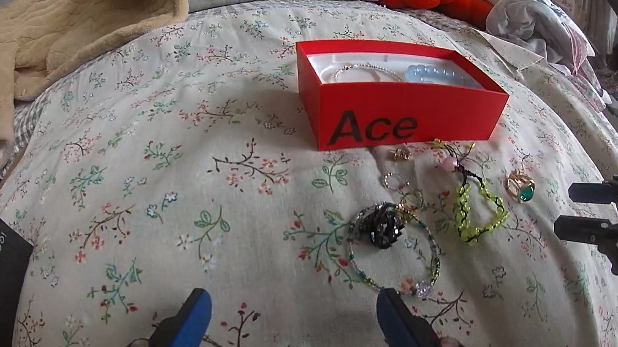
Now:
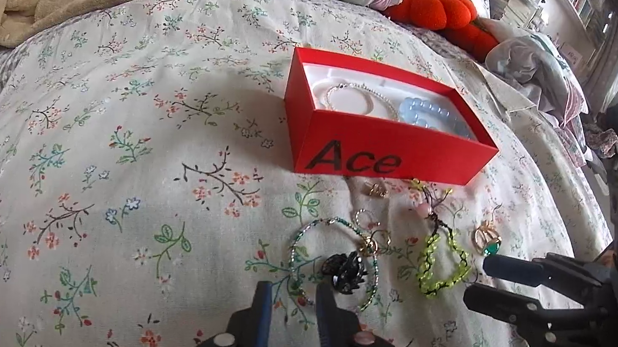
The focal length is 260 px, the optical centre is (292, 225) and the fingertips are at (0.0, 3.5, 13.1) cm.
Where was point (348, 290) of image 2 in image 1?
[387, 244]
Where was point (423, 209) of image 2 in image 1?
[449, 163]
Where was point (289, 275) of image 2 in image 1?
[327, 238]
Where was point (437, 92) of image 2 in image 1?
[439, 57]
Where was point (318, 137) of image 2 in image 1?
[331, 110]
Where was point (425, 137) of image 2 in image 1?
[434, 93]
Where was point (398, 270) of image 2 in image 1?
[435, 224]
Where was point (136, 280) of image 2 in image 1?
[180, 263]
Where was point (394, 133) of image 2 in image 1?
[403, 94]
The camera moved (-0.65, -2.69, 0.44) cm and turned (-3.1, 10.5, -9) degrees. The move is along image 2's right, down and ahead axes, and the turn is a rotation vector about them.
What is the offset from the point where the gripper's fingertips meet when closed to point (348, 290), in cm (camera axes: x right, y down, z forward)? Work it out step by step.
Match in image 1: (387, 244)
Lens distortion: small
Without the rotation = (387, 244) rotated by (3.1, -10.5, 9) degrees = (333, 240)
Parallax in y = 240 − 290 = -50 px
Pixels from centre = 240 − 225 = 15 px
Depth = (focal length × move down − pixels from centre × move ahead) ÷ parallax = (260 × (-2.69) − 15 × 0.44) ÷ (-50) = (-699.4 − 6.6) ÷ (-50) = -706 ÷ (-50) = 14.1 cm
Right of the camera ≈ 3.2 cm
Down from the camera ≈ 3.7 cm
Offset = (right, down, depth) − fingertips = (3.2, 3.7, 14.1) − (0.0, 3.5, 13.1) = (3.2, 0.2, 1.0) cm
Between the fingers? maybe
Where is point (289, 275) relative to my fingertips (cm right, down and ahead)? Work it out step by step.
Match in image 1: (327, 238)
Lens distortion: small
Without the rotation = (327, 238) rotated by (3.1, -10.5, 9) degrees = (278, 225)
Parallax in y = 225 − 275 = -50 px
Pixels from centre = 225 − 225 = 0 px
Depth = (focal length × move down − pixels from centre × move ahead) ÷ parallax = (260 × (-2.69) − 0 × 0.44) ÷ (-50) = (-699.4 − 0) ÷ (-50) = -699.4 ÷ (-50) = 14.0 cm
Right of the camera = (x − centre x) × depth ÷ focal length = (289 − 292) × 14.0 ÷ 260 = -0.2 cm
Down from the camera = (y − centre y) × depth ÷ focal length = (275 − 225) × 14.0 ÷ 260 = 2.7 cm
Offset = (right, down, depth) − fingertips = (-0.2, 2.7, 14.0) − (0.0, 3.5, 13.1) = (-0.2, -0.8, 0.9) cm
Between the fingers? maybe
